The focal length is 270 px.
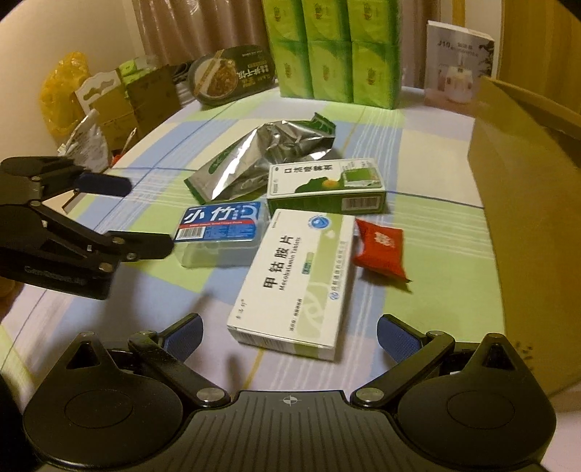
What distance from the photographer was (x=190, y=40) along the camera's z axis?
121.0 cm

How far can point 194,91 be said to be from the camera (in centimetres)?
47.8

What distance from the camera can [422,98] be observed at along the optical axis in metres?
0.47

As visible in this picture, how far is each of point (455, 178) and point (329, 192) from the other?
0.579 ft

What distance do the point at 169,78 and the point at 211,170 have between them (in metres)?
1.21

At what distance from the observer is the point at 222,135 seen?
41.8 cm

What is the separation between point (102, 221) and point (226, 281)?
0.762 feet

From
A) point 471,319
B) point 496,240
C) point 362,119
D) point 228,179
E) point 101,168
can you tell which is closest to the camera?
point 471,319

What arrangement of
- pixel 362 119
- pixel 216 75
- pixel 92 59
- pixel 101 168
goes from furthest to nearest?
1. pixel 92 59
2. pixel 101 168
3. pixel 216 75
4. pixel 362 119

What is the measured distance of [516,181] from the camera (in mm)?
161

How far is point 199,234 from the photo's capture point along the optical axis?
22.0cm

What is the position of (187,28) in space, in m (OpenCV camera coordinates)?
(-0.615, -1.356, 1.147)

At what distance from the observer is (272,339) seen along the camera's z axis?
161 millimetres

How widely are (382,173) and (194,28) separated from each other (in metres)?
1.60

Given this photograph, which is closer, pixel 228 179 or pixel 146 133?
pixel 228 179

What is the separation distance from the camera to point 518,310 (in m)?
0.14

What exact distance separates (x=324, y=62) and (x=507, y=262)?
44.6 cm

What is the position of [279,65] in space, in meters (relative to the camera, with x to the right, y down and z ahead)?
(-0.020, -0.374, 0.456)

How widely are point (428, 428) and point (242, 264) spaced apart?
7.84 inches

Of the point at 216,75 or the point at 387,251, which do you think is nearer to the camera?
the point at 387,251

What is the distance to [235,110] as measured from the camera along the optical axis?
1.618 feet

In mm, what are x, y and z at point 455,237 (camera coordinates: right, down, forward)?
(158, -14, 225)

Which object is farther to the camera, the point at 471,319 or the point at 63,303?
the point at 63,303
